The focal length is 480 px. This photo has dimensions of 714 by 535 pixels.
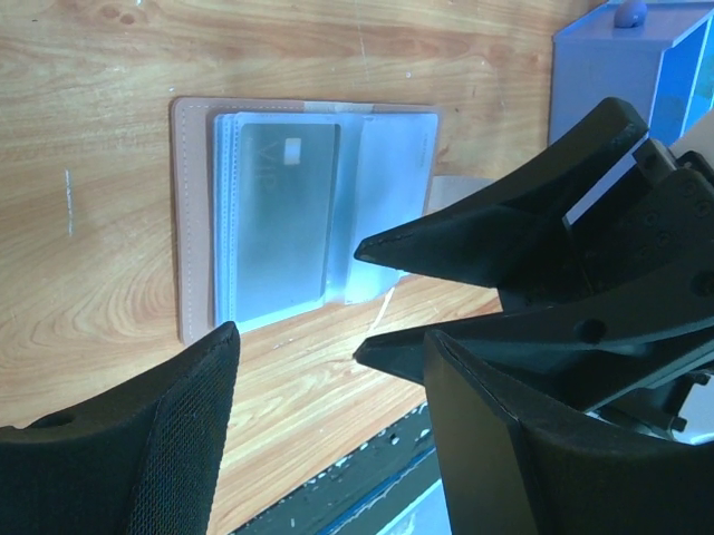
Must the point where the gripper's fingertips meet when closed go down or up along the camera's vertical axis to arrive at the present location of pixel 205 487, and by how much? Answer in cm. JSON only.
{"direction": "down", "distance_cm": 3.0}

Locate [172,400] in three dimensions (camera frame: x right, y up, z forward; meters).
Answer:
(-0.034, -0.024, 0.086)

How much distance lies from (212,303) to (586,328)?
0.481ft

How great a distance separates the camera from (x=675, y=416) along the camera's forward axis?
0.438 m

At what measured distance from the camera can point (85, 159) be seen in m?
0.155

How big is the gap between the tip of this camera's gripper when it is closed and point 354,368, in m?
0.168

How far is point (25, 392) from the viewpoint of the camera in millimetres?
166

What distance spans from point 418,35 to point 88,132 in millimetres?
169

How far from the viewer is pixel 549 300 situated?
0.695 ft

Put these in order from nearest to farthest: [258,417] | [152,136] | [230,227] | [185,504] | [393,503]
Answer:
[185,504], [152,136], [230,227], [258,417], [393,503]

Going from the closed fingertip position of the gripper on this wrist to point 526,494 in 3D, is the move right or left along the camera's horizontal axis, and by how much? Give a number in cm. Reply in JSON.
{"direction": "right", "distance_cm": 3.2}

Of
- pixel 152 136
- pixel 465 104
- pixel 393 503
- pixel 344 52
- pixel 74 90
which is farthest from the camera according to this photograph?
pixel 393 503

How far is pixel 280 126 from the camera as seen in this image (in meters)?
0.192

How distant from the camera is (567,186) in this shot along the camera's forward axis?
19.5cm

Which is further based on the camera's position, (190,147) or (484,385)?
(190,147)

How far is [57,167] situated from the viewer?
5.91 inches

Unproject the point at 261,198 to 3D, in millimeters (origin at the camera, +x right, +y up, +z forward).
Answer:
(-39, 28, 197)

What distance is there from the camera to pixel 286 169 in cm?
20.1

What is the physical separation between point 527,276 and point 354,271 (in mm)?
87

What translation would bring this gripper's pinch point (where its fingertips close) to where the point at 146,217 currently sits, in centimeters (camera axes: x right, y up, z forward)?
(-7.1, 3.9, 2.8)

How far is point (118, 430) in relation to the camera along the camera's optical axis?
2.61 inches

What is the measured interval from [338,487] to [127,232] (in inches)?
10.15

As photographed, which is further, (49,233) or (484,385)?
(49,233)

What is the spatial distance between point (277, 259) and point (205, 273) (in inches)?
1.25

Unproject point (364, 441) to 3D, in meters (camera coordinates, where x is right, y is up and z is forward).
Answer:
(0.005, -0.129, 0.354)

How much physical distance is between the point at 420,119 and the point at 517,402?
0.663 feet

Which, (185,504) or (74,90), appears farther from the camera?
(74,90)
